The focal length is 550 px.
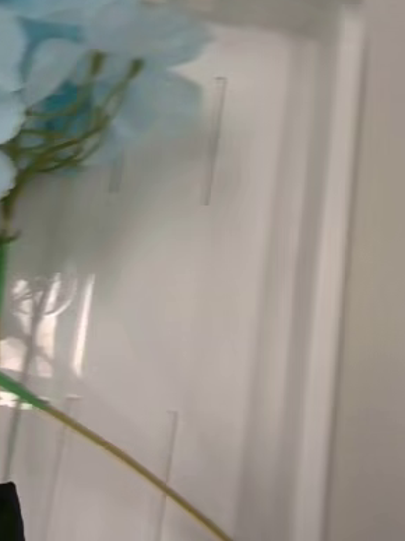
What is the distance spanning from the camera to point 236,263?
279 mm

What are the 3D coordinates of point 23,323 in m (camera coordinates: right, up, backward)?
(-0.086, -0.025, -0.272)

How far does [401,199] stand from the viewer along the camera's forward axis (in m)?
0.301

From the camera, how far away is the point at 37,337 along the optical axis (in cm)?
27.1

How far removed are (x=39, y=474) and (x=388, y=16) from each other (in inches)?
12.52

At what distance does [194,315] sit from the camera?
274mm

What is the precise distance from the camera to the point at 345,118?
0.263m

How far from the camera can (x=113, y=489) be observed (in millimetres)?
263

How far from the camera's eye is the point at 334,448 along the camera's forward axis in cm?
28.0

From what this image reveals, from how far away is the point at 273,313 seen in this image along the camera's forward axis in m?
0.275

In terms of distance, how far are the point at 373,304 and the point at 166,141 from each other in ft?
0.460

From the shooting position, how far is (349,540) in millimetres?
274

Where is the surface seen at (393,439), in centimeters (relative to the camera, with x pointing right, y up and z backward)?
(9.8, -8.6, -28.2)

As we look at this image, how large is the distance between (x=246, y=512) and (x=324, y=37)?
247mm

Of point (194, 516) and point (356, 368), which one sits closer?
point (194, 516)

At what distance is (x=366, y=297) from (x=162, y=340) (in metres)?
0.111

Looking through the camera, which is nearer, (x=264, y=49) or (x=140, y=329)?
(x=140, y=329)

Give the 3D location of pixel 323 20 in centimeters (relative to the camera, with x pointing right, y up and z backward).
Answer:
(6.5, 13.6, -28.4)

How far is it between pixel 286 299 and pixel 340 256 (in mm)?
38

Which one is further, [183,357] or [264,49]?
[264,49]

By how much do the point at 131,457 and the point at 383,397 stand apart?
0.426ft
